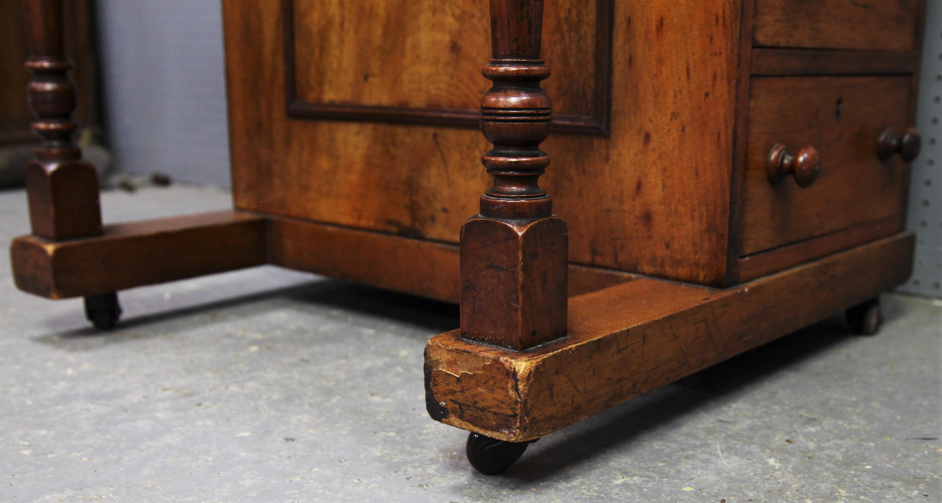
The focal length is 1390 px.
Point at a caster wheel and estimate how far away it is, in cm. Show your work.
Pixel: (492, 453)
Endpoints: (465, 453), (523, 453)
Apparent span = 523 − 465 = 58 px
Real span ≈ 3.6 cm
Depth = focal length × real span ÷ apparent span = 1390 × 3.6 ÷ 58 = 86.3 cm
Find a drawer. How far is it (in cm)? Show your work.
Pixel: (837, 150)
Endpoints: (743, 254), (890, 76)
Apparent span = √((890 − 743)² + (254 − 76)²) = 231 px
Real span ≈ 17.4 cm
Depth = focal length × real span ÷ apparent span = 1390 × 17.4 ÷ 231 = 104.7 cm
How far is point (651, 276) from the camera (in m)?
0.987
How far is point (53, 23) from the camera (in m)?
1.147
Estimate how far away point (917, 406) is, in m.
0.991
